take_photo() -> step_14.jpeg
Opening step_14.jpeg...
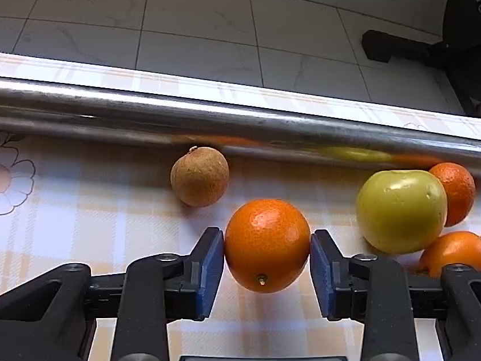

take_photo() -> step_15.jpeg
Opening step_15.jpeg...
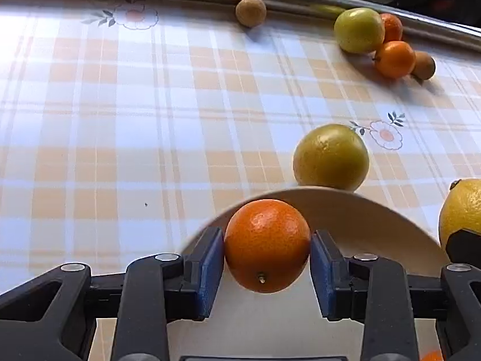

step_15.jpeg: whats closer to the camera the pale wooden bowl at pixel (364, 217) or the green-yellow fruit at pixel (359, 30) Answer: the pale wooden bowl
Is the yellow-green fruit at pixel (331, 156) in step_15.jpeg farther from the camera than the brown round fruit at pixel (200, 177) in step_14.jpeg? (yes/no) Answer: yes
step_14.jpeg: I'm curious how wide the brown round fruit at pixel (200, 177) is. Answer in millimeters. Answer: 28 millimetres
